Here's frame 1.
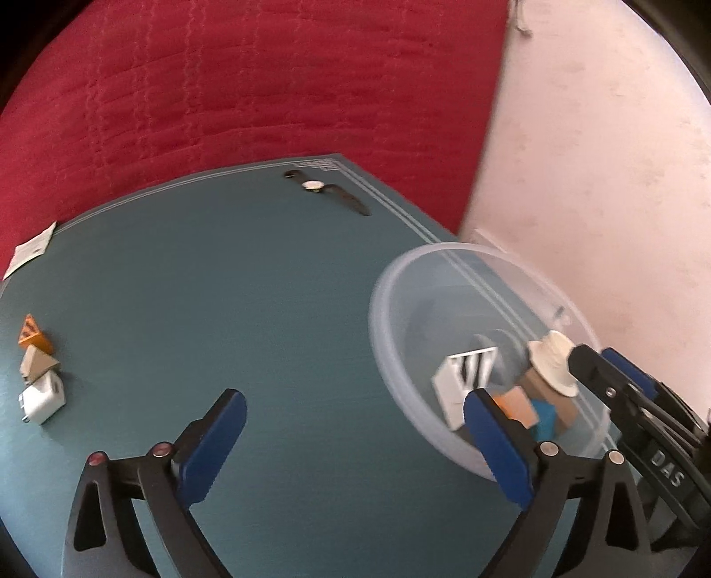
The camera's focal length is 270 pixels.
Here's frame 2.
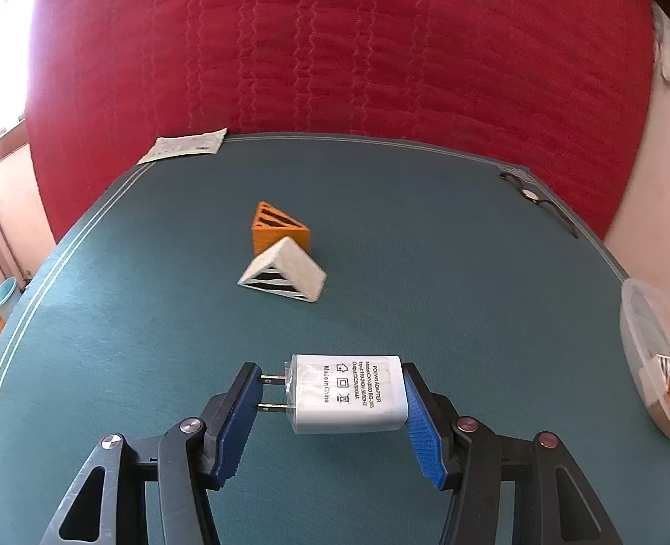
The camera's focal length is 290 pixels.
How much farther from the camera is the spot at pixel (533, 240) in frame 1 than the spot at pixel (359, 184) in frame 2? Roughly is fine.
332 mm
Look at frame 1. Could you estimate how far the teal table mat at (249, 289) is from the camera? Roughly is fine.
about 228 mm
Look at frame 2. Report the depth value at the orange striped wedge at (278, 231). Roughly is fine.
about 205 mm
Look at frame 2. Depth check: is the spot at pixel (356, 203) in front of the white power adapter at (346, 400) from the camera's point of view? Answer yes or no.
no
